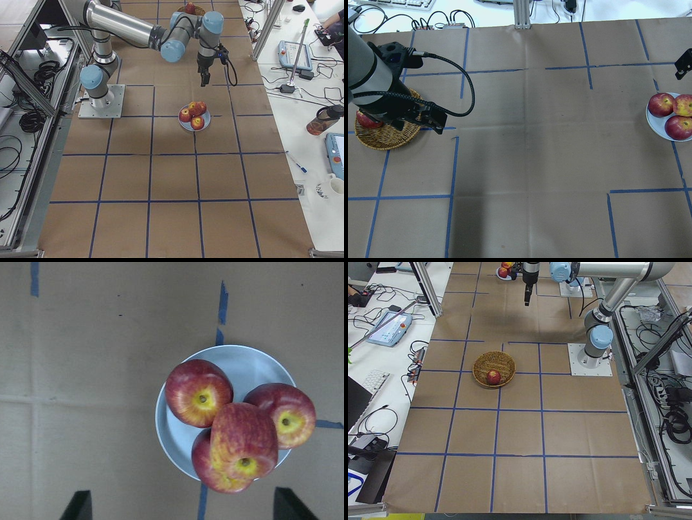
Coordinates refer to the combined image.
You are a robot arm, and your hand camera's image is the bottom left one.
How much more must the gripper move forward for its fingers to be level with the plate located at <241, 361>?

0.219 m

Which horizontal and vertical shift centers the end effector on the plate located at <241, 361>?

right: 0.089 m, up: 0.069 m

